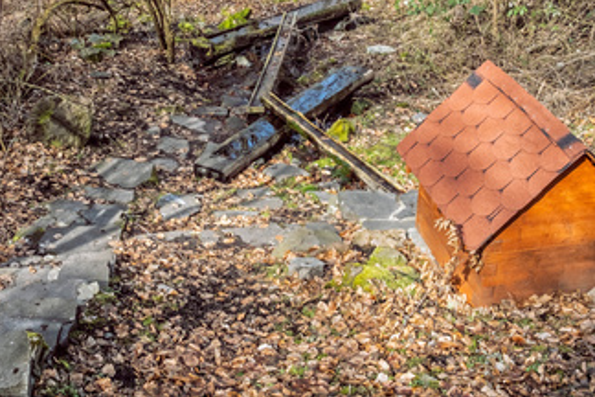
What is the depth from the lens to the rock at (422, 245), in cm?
484.0
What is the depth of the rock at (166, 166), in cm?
719.7
